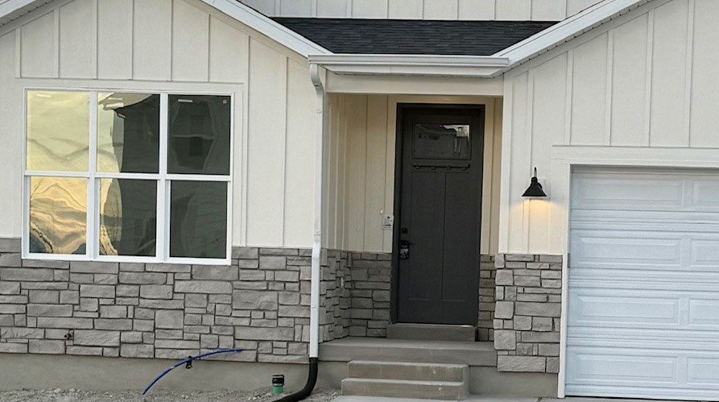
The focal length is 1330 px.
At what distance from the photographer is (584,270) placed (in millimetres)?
12121

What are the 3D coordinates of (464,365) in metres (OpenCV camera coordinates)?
(0.97, 1.49, 12.21)

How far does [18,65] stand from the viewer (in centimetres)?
1285

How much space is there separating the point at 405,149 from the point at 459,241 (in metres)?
1.08

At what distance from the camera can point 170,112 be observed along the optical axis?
12.6 m

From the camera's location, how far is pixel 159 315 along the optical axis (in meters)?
12.7

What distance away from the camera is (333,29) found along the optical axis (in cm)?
1340

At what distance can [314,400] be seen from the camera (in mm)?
11940

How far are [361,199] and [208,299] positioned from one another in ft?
6.32

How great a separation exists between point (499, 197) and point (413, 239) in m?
1.13

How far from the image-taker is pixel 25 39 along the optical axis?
12.8 metres

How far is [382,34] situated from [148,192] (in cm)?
272

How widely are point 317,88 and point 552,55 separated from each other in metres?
2.16

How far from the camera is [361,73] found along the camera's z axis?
12.2 m

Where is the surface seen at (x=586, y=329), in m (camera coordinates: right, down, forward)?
(2.07, 1.17, 12.13)

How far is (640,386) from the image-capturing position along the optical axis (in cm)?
1206

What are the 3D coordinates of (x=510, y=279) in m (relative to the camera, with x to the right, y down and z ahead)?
(1.37, 0.71, 12.07)

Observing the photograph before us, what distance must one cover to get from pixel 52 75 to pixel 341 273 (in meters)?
3.36
